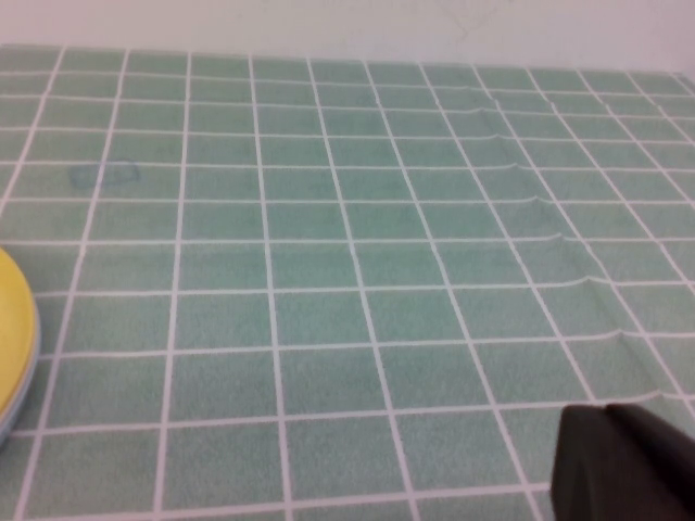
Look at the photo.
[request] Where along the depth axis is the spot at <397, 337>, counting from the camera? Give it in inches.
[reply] 12.8 inches
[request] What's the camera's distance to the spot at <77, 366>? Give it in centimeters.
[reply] 29.0 centimeters
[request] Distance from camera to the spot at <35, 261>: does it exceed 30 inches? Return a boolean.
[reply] False
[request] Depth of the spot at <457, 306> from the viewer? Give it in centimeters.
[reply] 34.6 centimeters
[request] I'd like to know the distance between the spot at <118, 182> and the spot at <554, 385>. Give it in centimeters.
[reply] 26.4 centimeters
